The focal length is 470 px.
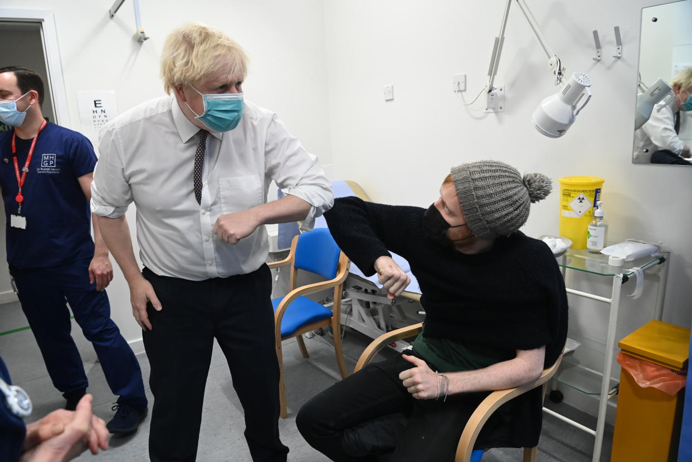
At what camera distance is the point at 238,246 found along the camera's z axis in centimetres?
140

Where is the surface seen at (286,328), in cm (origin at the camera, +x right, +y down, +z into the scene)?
(-28, 46, 222)

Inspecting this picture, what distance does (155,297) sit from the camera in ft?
4.53

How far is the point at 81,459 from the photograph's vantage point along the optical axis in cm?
202

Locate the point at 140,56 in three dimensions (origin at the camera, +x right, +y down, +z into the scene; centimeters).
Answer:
(-122, -104, 281)

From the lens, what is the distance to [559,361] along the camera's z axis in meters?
1.41

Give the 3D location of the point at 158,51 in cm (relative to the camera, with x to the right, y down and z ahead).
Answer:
(-113, -108, 286)

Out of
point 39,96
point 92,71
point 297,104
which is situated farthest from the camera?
point 297,104

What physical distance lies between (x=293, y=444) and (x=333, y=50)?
2593 mm

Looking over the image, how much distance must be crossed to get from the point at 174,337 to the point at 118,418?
1.11 meters

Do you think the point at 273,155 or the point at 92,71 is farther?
the point at 92,71

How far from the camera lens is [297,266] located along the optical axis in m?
2.71

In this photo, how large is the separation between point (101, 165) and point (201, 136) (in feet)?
0.95

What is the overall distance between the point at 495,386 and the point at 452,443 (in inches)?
7.4

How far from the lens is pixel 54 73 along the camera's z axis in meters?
2.58

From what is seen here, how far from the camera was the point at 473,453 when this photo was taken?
1.30 metres

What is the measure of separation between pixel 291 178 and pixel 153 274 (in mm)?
503

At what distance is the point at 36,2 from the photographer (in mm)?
2484

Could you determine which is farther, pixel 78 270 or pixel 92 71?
pixel 92 71

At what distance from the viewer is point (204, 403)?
2447mm

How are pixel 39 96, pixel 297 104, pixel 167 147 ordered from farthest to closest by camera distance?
pixel 297 104
pixel 39 96
pixel 167 147

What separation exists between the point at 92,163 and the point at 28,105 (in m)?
0.35

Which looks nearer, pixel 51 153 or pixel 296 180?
pixel 296 180
